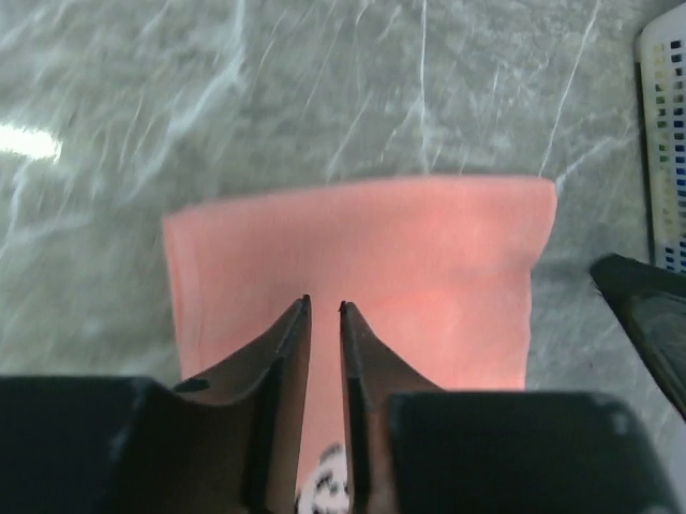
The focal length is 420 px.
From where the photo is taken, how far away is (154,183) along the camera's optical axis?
0.591 feet

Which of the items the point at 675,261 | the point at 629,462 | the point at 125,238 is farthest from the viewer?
the point at 675,261

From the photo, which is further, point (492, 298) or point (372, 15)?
point (492, 298)

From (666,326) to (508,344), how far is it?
0.18 m

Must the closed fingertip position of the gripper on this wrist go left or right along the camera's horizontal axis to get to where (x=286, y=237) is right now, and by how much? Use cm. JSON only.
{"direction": "left", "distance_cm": 2.2}

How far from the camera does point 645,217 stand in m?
0.41

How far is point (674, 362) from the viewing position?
0.15m

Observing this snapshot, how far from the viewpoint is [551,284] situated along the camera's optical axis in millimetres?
346

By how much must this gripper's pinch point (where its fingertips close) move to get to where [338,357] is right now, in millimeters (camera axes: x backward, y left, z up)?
(-85, -4, -37)

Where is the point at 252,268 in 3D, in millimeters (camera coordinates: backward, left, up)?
(-205, 44, -4)

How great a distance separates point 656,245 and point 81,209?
19.42 inches

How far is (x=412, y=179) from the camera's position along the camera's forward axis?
245mm

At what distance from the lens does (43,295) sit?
0.17 meters

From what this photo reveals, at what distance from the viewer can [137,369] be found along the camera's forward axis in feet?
0.62

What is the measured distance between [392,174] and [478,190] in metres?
0.07

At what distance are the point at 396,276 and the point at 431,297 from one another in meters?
0.04

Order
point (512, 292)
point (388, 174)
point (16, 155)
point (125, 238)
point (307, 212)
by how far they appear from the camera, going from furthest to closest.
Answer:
point (512, 292)
point (388, 174)
point (307, 212)
point (125, 238)
point (16, 155)

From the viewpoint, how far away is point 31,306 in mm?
164

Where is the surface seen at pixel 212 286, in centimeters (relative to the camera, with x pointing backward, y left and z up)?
(-19.9, 6.1, -1.3)

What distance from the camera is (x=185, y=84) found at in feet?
0.59

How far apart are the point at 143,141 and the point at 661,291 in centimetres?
24.4

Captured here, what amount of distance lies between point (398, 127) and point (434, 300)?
0.358ft

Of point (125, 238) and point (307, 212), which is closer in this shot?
point (125, 238)

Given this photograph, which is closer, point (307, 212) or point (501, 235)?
point (307, 212)

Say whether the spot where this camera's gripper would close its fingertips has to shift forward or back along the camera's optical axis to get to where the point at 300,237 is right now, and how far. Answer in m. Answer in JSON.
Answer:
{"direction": "forward", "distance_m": 0.066}

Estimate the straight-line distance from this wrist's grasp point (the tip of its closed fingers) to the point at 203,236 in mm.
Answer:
78

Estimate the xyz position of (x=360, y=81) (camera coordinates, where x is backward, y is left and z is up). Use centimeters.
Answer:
(-22.4, -1.0, 9.5)
